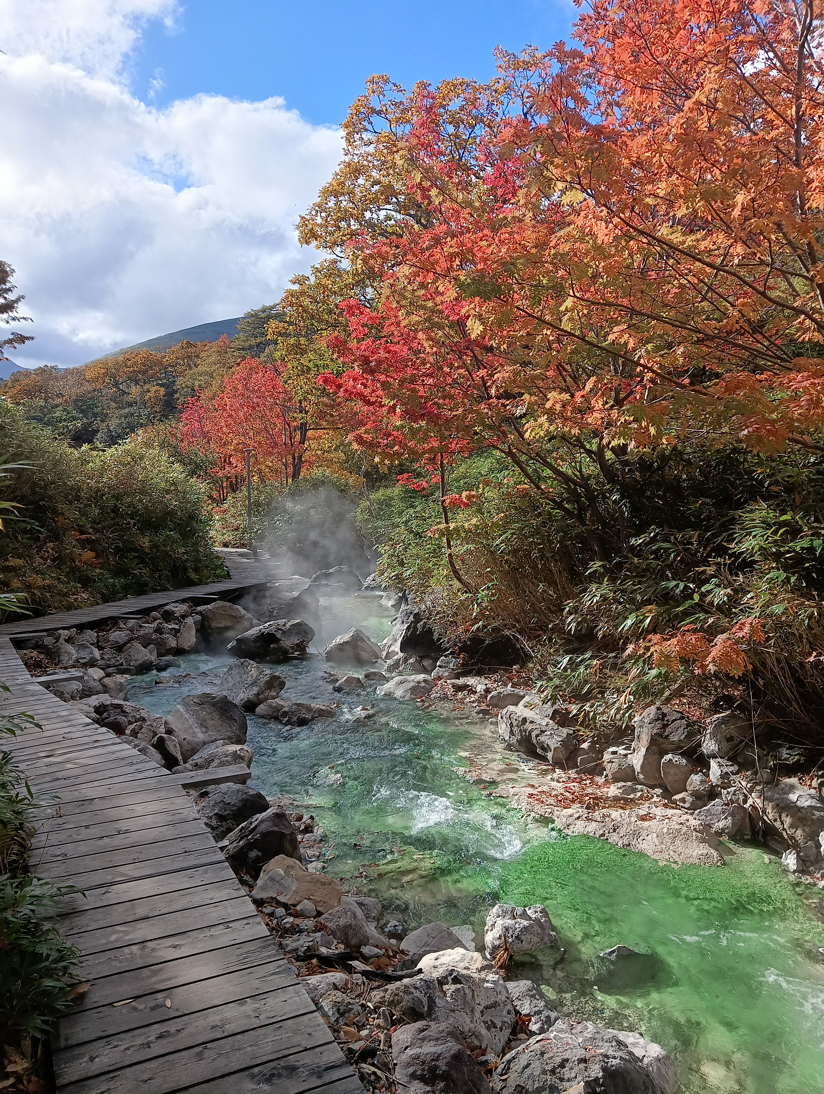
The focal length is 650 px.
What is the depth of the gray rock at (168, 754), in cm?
498.8
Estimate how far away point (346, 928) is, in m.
3.04
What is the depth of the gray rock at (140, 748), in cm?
478.1
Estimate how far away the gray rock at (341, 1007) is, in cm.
234.0
